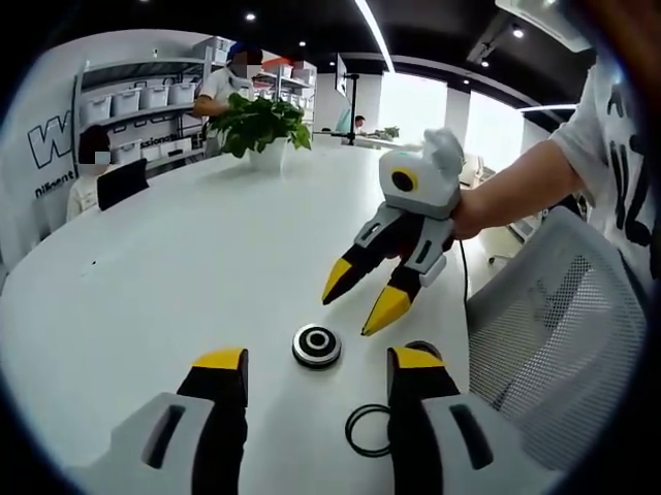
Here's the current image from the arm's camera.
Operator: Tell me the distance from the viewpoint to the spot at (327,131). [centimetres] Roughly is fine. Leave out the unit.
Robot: 188
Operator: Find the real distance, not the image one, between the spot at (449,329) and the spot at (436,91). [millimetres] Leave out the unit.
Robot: 5723
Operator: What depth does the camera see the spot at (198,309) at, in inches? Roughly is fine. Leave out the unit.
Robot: 8
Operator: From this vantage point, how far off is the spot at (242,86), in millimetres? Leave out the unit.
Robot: 1057
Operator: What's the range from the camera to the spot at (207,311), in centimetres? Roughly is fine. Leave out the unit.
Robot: 21
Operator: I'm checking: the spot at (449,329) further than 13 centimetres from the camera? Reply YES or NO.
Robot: YES.
